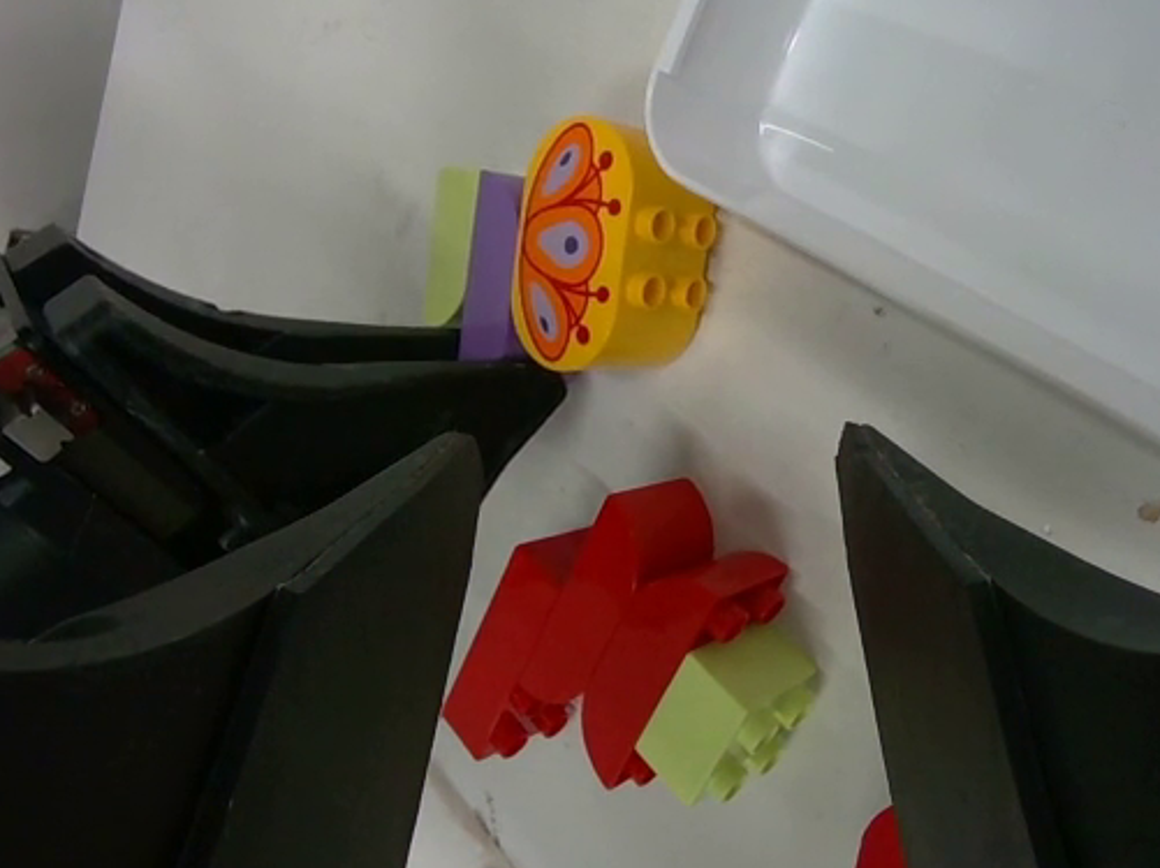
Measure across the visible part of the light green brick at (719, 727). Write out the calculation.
Actual size ~ 4.4 cm
Edge pixels: (676, 796), (780, 632)
Size in the image = sqrt((780 - 676)**2 + (796 - 632)**2) = 194 px
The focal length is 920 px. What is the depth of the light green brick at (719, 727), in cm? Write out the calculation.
Distance from the camera = focal length * actual size / size in the image = 920 * 4.4 / 194 = 20.9 cm
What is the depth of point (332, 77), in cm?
35.1
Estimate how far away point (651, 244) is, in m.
0.22
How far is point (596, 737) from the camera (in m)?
0.22
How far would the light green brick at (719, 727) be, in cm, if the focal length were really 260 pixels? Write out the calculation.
Distance from the camera = focal length * actual size / size in the image = 260 * 4.4 / 194 = 5.9 cm
